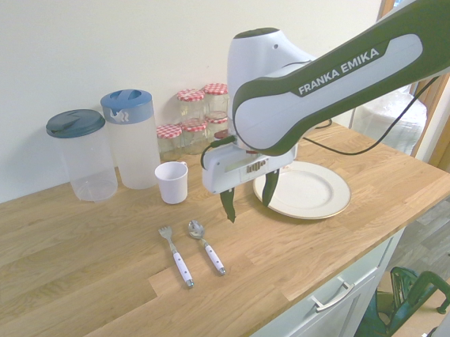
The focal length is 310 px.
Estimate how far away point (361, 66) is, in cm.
29.2
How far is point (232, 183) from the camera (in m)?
0.561
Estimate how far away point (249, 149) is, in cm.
52.0
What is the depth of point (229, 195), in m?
0.583
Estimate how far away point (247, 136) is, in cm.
38.7
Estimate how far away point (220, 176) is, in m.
0.536
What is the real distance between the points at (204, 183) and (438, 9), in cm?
38.8
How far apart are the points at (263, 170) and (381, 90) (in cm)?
30.7
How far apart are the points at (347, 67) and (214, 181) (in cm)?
29.1
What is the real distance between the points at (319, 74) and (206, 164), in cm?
25.5
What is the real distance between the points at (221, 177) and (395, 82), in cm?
31.0
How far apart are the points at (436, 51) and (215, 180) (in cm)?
34.9
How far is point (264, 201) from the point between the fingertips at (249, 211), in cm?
4.1
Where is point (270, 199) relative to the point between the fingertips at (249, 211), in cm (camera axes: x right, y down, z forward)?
4.3, -2.5, -0.2
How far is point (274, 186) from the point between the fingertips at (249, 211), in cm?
7.5
